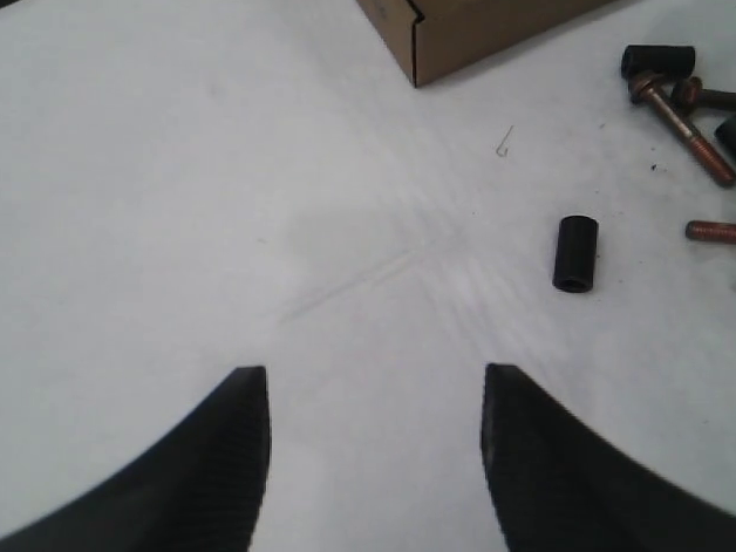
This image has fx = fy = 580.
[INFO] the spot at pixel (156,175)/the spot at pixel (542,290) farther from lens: The spot at pixel (156,175)
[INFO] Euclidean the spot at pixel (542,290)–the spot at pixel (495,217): 0.04m
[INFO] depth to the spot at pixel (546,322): 0.27m
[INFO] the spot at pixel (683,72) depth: 0.31m
